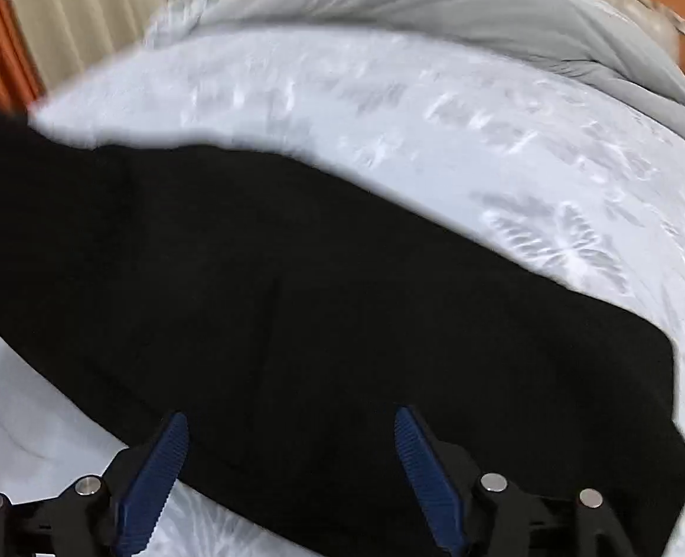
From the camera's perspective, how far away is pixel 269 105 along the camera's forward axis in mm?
402

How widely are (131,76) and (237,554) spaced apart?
761 mm

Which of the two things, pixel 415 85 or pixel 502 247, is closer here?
pixel 502 247

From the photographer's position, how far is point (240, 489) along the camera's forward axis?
0.142 meters

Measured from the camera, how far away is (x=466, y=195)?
0.294m

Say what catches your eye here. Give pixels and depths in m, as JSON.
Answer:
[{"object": "pants", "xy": [268, 309], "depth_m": 0.193}, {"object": "bed", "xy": [499, 126], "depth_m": 0.390}]

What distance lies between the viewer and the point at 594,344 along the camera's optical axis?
0.187m

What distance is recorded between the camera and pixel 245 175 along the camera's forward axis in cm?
26.1

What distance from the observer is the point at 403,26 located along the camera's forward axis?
70.5 centimetres

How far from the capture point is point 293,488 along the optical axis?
0.462ft

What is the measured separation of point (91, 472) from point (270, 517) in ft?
0.347

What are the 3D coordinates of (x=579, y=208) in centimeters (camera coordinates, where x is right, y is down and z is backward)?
(23.5, -7.3, -30.0)

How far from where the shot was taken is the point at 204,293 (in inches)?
7.73

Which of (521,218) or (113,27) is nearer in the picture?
(521,218)

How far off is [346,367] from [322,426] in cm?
3.3

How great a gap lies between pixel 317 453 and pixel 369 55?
0.617 metres

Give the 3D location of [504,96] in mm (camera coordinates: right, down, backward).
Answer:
(253, -278, -467)

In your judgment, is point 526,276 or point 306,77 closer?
point 526,276
